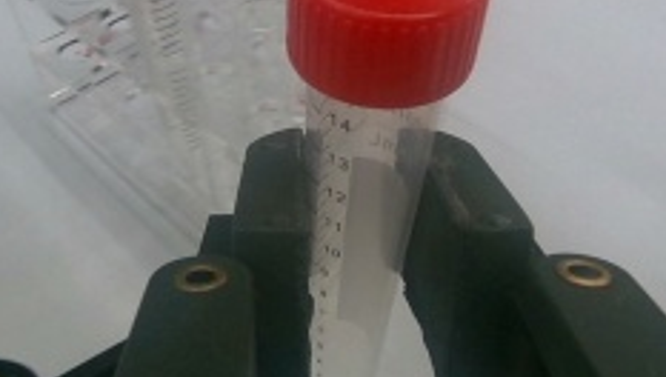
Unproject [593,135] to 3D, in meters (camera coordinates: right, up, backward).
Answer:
(0.111, 0.023, -0.269)

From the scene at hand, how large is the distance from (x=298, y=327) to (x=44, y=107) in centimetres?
24.0

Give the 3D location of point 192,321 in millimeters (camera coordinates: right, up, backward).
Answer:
(-15, -14, -64)

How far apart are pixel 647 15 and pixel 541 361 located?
0.311 meters

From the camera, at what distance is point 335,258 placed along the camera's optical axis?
90 millimetres

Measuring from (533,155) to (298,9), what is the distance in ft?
0.710

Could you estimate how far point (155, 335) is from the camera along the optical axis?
6.2 cm

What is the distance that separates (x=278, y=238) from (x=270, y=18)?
143mm

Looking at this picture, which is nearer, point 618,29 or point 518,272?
point 518,272

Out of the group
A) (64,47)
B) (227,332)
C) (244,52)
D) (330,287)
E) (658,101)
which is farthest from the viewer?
(658,101)

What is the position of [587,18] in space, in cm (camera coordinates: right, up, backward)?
(13.1, 8.8, -32.6)

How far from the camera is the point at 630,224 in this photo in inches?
9.38

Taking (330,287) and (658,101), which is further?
(658,101)

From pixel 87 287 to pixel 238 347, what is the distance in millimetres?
173

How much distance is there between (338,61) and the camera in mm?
60

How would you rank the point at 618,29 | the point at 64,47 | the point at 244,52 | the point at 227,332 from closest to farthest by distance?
the point at 227,332
the point at 244,52
the point at 64,47
the point at 618,29

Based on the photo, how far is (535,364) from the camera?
74mm

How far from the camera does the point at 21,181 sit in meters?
0.246

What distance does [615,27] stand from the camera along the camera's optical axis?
1.053 feet

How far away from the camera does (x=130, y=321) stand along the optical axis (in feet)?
0.677

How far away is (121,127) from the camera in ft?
0.869

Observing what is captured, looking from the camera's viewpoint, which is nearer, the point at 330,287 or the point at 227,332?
the point at 227,332

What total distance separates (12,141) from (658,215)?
0.868 feet
